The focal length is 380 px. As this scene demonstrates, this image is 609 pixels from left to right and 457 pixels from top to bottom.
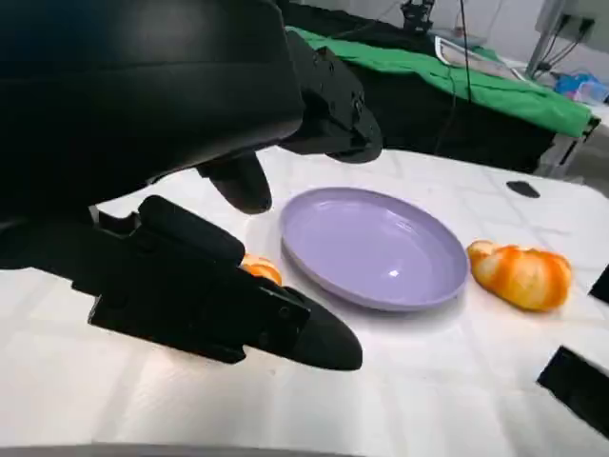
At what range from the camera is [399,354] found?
0.972ft

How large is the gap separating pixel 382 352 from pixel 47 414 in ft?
0.734

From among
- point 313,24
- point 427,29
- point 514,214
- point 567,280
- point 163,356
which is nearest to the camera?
point 163,356

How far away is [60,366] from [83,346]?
0.018m

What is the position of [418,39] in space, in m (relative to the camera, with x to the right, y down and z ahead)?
(0.334, -0.588, 1.144)

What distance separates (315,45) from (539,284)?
0.714 m

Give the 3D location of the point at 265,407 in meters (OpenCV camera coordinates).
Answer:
(-0.029, 0.115, 0.242)

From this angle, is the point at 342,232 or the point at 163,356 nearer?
the point at 163,356

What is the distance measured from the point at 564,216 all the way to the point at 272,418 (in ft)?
1.819

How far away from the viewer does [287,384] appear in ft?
0.848

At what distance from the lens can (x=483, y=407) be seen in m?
0.271

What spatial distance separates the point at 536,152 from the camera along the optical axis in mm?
900

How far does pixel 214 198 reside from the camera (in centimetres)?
43.0

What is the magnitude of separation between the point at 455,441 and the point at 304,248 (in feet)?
0.684

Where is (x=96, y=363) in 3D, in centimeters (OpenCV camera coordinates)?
(-14.0, 8.8, 24.3)

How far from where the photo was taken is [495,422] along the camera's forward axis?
0.263 m

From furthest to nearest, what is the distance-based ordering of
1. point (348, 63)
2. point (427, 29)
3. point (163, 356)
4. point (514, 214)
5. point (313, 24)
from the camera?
point (427, 29)
point (313, 24)
point (348, 63)
point (514, 214)
point (163, 356)

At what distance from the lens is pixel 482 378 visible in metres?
0.292

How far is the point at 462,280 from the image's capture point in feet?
1.148

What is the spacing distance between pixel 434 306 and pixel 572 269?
9.72 inches

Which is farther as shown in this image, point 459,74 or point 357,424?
point 459,74

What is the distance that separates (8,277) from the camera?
28.5cm

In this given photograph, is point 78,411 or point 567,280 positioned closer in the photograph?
point 78,411
